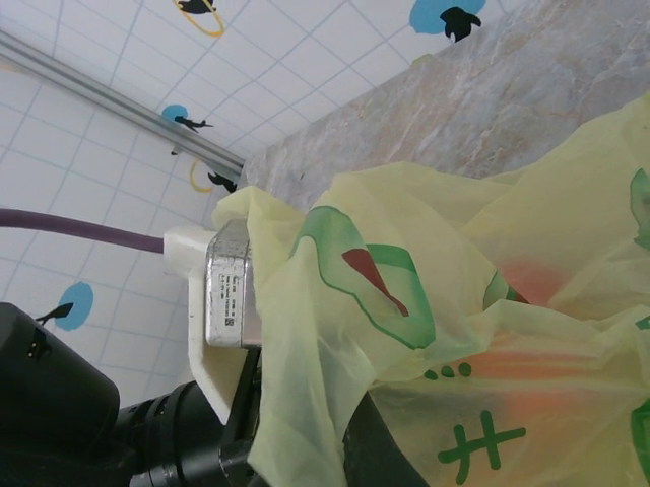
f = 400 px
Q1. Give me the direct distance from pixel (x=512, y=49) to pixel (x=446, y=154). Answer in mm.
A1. 116 mm

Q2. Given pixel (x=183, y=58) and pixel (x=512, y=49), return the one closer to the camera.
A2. pixel (x=512, y=49)

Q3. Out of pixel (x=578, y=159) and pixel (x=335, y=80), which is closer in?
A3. pixel (x=578, y=159)

